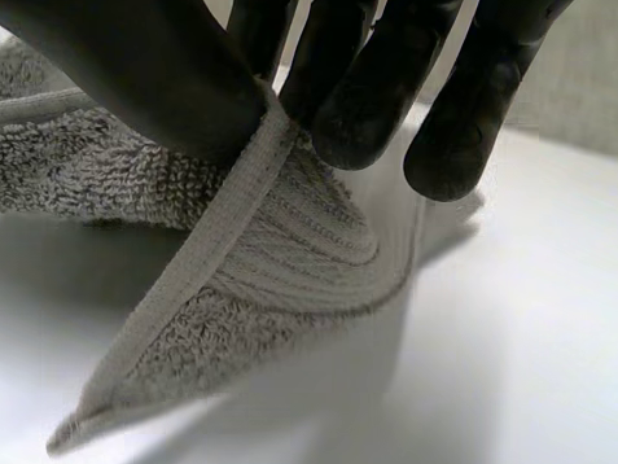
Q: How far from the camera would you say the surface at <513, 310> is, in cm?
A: Roughly 28.0 cm.
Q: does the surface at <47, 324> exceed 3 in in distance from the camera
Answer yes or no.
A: yes
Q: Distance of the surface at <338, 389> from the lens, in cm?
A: It's roughly 21.5 cm from the lens.
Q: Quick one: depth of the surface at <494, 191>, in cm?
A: Roughly 43.3 cm.
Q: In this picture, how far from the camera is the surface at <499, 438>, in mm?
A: That's 208 mm.
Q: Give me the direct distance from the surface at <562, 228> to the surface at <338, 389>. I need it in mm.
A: Looks like 256 mm.
